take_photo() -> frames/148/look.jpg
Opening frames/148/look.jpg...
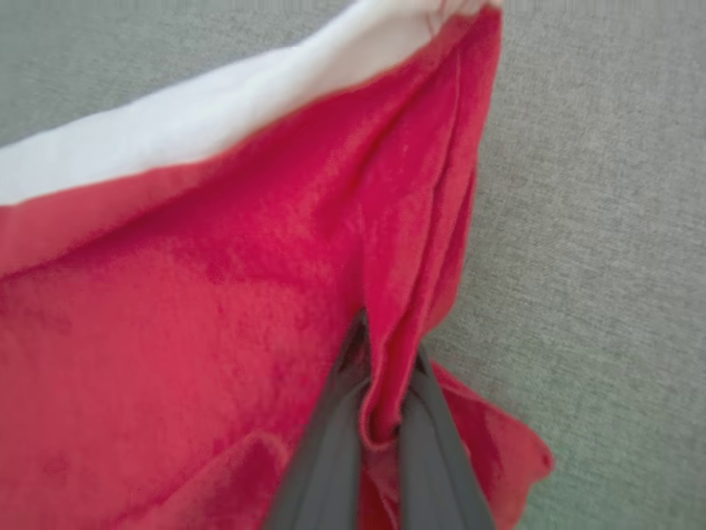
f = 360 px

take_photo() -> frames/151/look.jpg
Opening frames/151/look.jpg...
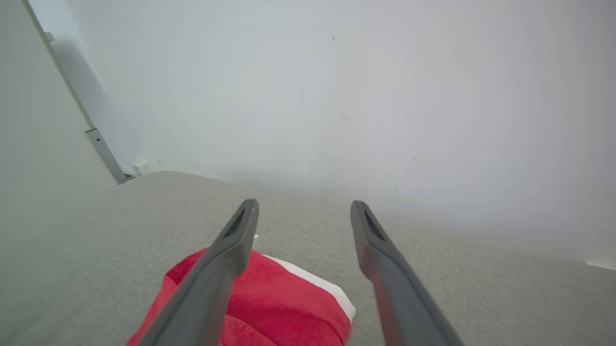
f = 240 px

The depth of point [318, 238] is 33.2 centimetres.
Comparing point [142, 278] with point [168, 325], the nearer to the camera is point [168, 325].
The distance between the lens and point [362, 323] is 23.1 centimetres.
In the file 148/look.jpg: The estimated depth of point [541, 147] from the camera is 11.0 centimetres.
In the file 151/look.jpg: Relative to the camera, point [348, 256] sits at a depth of 30.0 centimetres.
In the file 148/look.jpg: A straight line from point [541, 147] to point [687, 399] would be 8.2 centimetres long.
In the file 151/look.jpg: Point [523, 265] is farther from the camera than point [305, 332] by 7.6 centimetres.
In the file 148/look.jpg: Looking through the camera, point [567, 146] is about 10.8 centimetres away.
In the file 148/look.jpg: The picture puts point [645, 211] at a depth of 9.9 centimetres.
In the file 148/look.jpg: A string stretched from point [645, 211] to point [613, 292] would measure 2.7 centimetres.
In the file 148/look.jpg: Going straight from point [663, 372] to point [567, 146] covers 7.1 centimetres.
